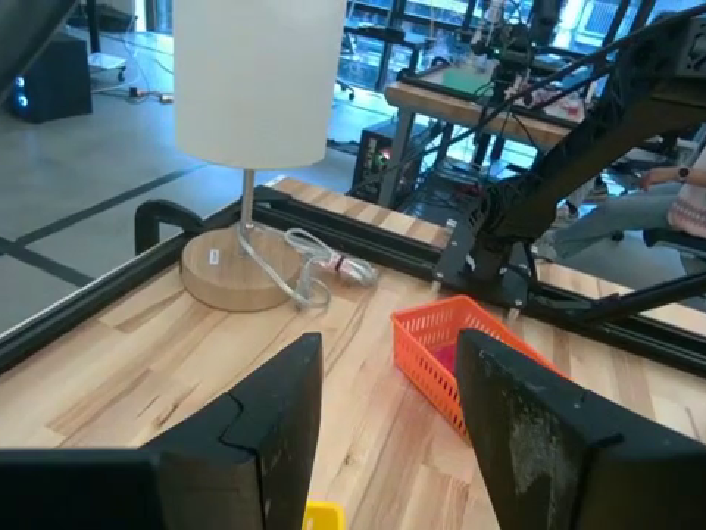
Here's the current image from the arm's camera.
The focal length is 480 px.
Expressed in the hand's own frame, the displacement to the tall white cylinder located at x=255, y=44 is 0.09 meters to the left, 0.10 meters up and 0.35 meters forward.
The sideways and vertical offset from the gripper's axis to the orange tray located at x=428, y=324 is 0.07 meters to the right and 0.18 meters down.
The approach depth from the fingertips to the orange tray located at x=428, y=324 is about 0.37 meters.
